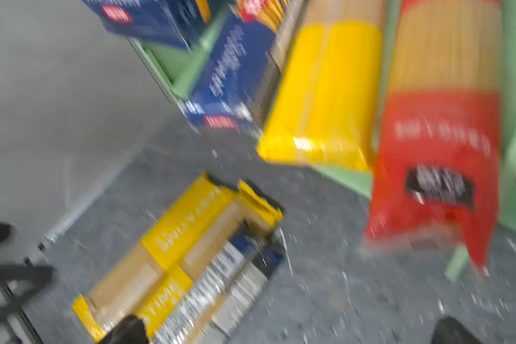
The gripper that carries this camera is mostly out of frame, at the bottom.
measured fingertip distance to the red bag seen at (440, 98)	18.4 centimeters
